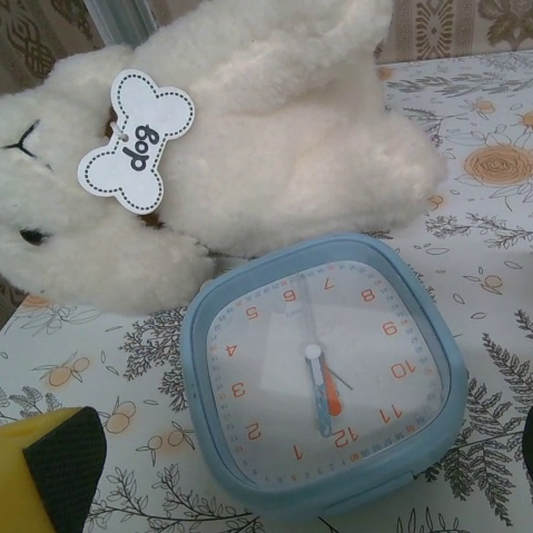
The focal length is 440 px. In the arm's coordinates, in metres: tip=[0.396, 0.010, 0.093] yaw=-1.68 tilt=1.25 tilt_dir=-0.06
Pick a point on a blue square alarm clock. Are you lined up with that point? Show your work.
Blue square alarm clock: pixel (324, 367)
Going straight down, the gripper lands at: (338, 494)
Error right in the image ≈ -0.001 m
Error up in the image ≈ 0.041 m
Image right, in the arm's axes = (cos(yaw), sin(yaw)) = (cos(-1.68), sin(-1.68)) = (-0.109, -0.994)
Image up, in the arm's axes = (-sin(yaw), cos(yaw)) = (0.994, -0.109)
Move = error right × image right + error up × image up = -0.001 × (-0.109, -0.994) + 0.041 × (0.994, -0.109) = (0.041, -0.003) m
Goal = tip + move = (0.396, 0.010) + (0.041, -0.003) = (0.437, 0.007) m
Distance to move = √(0.041² + (-0.003)²) = 0.041 m
Lined up (within 0.02 m)? 0.041 ≥ 0.02, so no
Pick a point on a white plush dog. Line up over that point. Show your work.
White plush dog: pixel (294, 153)
Going straight down, the gripper lands at: (338, 494)
Error right in the image ≈ -0.006 m
Error up in the image ≈ 0.124 m
Image right, in the arm's axes = (cos(yaw), sin(yaw)) = (cos(-1.68), sin(-1.68)) = (-0.109, -0.994)
Image up, in the arm's axes = (-sin(yaw), cos(yaw)) = (0.994, -0.109)
Move = error right × image right + error up × image up = -0.006 × (-0.109, -0.994) + 0.124 × (0.994, -0.109) = (0.124, -0.008) m
Goal = tip + move = (0.396, 0.010) + (0.124, -0.008) = (0.520, 0.002) m
Distance to move = √(0.124² + (-0.008)²) = 0.124 m
Lined up before moving (within 0.02 m)? 0.124 ≥ 0.02, so no
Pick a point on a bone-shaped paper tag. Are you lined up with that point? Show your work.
Bone-shaped paper tag: pixel (156, 116)
Going straight down, the gripper lands at: (338, 494)
Error right in the image ≈ -0.057 m
Error up in the image ≈ 0.125 m
Image right, in the arm's axes = (cos(yaw), sin(yaw)) = (cos(-1.68), sin(-1.68)) = (-0.109, -0.994)
Image up, in the arm's axes = (-sin(yaw), cos(yaw)) = (0.994, -0.109)
Move = error right × image right + error up × image up = -0.057 × (-0.109, -0.994) + 0.125 × (0.994, -0.109) = (0.130, 0.043) m
Goal = tip + move = (0.396, 0.010) + (0.130, 0.043) = (0.526, 0.053) m
Distance to move = √(0.130² + 0.043²) = 0.137 m
Lined up (within 0.02 m)? 0.137 ≥ 0.02, so no
